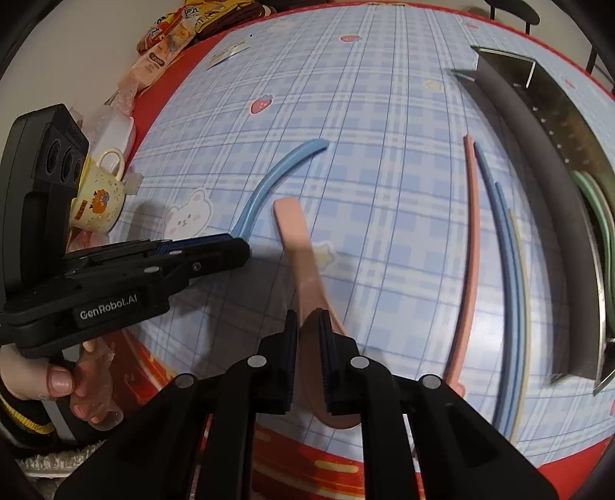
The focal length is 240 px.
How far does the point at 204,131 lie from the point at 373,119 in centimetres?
18.7

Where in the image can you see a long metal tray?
[538, 162]

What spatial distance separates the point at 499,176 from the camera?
0.120m

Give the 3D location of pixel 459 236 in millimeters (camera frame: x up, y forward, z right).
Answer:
(12, 124, 95)

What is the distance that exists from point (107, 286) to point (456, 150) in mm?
214

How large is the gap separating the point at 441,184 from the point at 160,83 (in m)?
0.623

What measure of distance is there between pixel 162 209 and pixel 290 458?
257mm

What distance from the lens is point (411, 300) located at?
0.411 ft

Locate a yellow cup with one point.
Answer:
(102, 192)

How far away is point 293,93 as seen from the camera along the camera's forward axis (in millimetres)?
198

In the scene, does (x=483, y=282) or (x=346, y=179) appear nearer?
(x=483, y=282)

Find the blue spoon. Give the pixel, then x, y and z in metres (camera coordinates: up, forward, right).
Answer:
(269, 181), at (0.055, 0.168, -0.027)

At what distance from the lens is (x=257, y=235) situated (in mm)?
168

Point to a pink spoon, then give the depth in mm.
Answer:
(294,235), 152 mm

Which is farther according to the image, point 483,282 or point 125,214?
point 125,214

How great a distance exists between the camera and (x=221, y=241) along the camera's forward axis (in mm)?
134

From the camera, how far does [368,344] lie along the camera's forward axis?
0.417 feet

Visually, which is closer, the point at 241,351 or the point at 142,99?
the point at 241,351

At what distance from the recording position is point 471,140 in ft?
0.428

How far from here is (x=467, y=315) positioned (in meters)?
0.108

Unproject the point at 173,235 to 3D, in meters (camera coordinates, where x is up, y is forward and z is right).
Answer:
(0.019, 0.199, -0.126)
